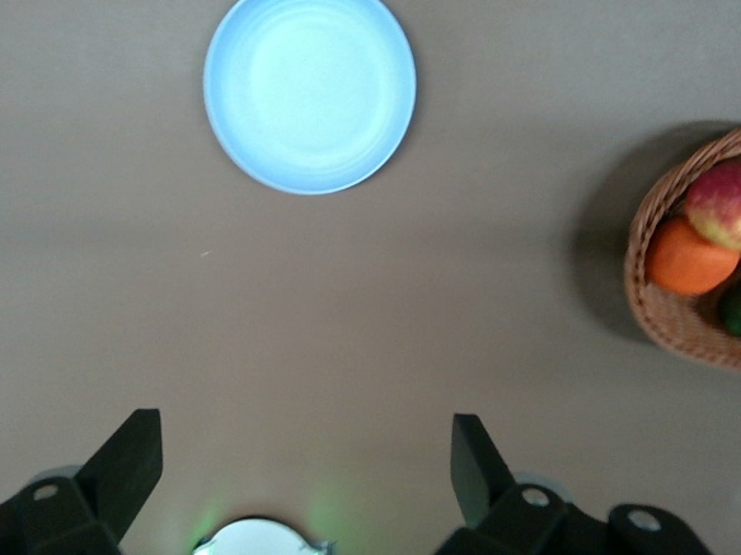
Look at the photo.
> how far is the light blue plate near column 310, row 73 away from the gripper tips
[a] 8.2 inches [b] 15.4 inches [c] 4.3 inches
b
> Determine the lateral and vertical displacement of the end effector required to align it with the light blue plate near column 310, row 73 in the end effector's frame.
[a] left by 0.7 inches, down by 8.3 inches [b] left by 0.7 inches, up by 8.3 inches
b
